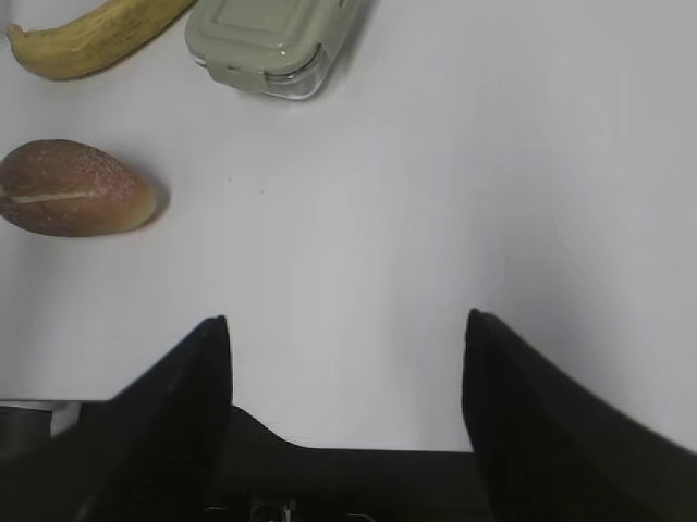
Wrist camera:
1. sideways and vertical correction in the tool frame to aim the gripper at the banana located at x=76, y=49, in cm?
Left 20cm / up 4cm.
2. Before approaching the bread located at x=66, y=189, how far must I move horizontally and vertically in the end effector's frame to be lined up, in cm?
Left 17cm / down 4cm.
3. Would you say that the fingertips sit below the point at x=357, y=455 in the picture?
No.
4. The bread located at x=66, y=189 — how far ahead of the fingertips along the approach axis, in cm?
23cm.
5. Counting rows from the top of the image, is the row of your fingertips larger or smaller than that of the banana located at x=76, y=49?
Larger.
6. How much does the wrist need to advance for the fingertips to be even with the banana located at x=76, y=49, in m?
0.35m.
